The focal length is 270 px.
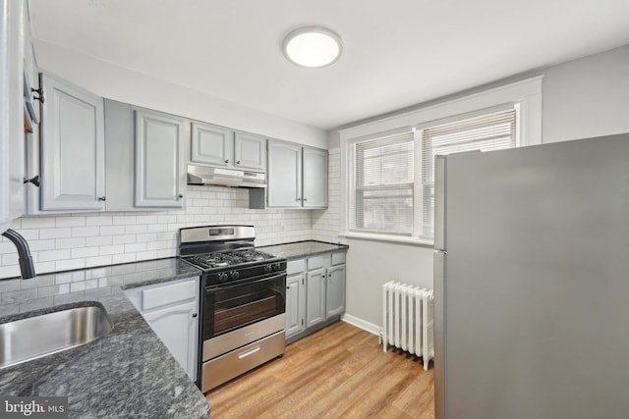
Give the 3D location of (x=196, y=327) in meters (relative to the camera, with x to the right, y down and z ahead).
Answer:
(-0.91, 0.91, 2.05)

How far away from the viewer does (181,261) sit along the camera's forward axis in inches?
92.6

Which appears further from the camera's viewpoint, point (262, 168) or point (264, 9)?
point (262, 168)

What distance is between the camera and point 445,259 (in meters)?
1.50

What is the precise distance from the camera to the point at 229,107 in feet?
8.87

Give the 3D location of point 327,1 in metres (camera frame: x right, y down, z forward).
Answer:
(0.07, -1.09, 1.40)

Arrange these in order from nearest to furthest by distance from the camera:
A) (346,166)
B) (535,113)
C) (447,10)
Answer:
(447,10), (535,113), (346,166)

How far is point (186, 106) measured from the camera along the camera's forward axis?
2404 mm

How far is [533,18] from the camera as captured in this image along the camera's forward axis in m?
1.50

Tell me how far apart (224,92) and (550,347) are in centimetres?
287

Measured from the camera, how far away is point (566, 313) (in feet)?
3.68

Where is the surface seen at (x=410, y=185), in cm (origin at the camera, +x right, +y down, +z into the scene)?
(104, -26, 290)

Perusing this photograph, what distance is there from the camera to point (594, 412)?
108 centimetres

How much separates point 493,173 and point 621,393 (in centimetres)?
98

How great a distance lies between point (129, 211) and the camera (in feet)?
7.04

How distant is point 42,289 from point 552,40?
3.53m

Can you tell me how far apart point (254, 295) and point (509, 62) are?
2.73 meters

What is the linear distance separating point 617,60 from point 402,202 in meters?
1.83

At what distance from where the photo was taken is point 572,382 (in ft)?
3.63

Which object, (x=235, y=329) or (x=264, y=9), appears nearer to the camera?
(x=264, y=9)

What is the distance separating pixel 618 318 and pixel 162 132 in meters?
2.89

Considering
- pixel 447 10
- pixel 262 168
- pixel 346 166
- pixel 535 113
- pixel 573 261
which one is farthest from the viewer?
pixel 346 166

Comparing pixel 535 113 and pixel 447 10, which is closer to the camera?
pixel 447 10
